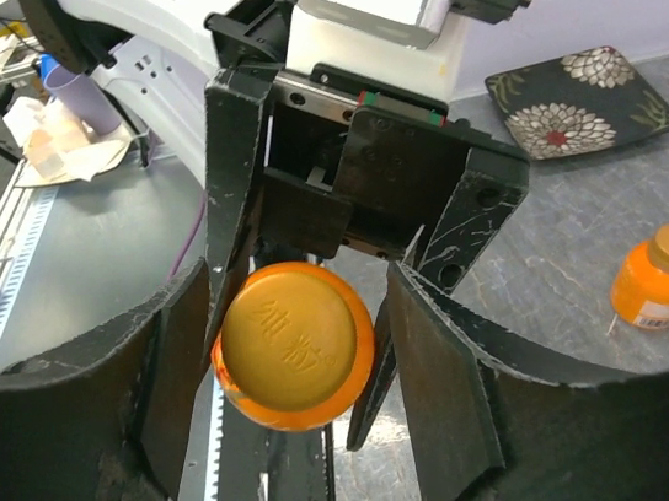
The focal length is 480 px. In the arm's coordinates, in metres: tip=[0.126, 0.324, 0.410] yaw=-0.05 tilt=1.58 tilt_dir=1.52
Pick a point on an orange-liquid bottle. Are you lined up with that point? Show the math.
Orange-liquid bottle: at (656, 289)
Going straight down, the gripper lands at: (299, 274)
Offset right in the picture ≈ 0.251 m
Offset up in the picture ≈ 0.141 m, ignoring height (the point only appears below the landing spot because of the viewpoint)
Picture right, in the arm's axes = (cos(yaw), sin(yaw)) = (cos(-0.05), sin(-0.05)) = (0.999, -0.050)
Picture up, in the arm's axes = (-sin(yaw), cos(yaw)) = (0.050, 0.999)
Move = offset right · picture right + offset up · picture up = 0.251 · (0.999, -0.050) + 0.141 · (0.050, 0.999) = (0.258, 0.128) m
Goal = tip + move = (0.126, 0.324) + (0.258, 0.128) = (0.384, 0.452) m
Length of the move = √(0.258² + 0.128²) = 0.288 m
Lined up (within 0.02 m)? 0.288 ≥ 0.02, so no
